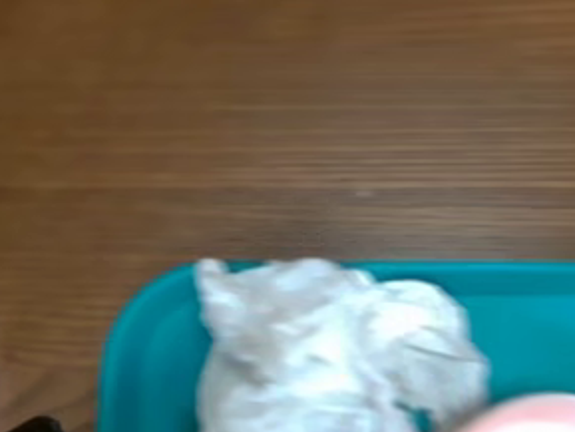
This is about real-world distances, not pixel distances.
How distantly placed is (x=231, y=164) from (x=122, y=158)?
0.182ft

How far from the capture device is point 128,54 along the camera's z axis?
35.2 cm

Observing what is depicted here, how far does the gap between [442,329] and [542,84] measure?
149 millimetres

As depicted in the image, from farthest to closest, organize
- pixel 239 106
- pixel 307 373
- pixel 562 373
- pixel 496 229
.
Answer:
pixel 239 106 > pixel 496 229 > pixel 562 373 > pixel 307 373

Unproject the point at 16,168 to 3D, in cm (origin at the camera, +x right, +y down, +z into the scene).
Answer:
(-13.5, -2.4, 33.9)

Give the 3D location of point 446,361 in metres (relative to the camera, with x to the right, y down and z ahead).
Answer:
(0.073, 0.067, 0.290)

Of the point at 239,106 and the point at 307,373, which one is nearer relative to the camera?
the point at 307,373

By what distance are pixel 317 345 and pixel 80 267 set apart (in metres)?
0.13

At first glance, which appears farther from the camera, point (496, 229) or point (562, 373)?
point (496, 229)

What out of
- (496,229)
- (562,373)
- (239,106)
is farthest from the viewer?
(239,106)

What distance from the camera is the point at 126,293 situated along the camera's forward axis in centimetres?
32.1

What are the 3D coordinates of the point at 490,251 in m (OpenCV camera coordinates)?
(0.103, 0.018, 0.320)

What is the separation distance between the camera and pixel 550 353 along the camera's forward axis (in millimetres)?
303

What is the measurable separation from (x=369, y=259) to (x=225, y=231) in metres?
0.07

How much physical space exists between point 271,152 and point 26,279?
13.5cm

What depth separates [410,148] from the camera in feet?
1.10

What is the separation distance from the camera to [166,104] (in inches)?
13.57

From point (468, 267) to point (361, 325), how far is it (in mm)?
61

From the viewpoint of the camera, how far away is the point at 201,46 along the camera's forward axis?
35.2cm

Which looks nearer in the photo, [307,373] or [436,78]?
[307,373]

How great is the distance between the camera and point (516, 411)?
250mm

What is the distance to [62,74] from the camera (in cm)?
35.1

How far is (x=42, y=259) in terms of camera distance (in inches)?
12.86
